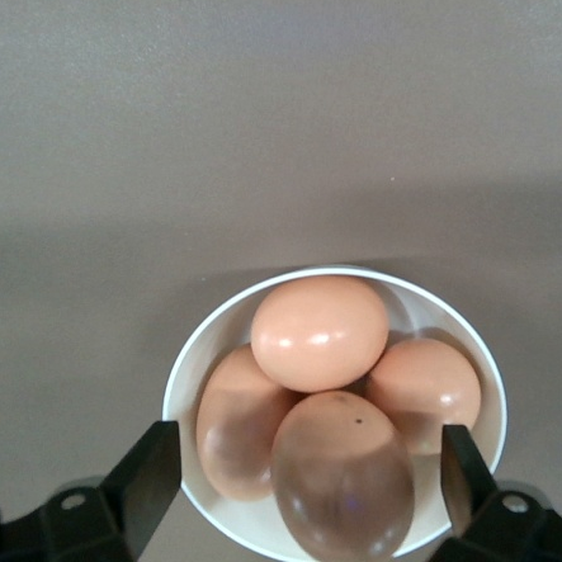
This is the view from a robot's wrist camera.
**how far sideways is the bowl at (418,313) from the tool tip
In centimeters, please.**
Right by 3.9 centimeters

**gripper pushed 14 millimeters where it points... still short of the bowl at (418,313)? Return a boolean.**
True

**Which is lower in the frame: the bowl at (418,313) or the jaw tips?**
The jaw tips

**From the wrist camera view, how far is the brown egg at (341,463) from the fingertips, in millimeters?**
27 millimeters

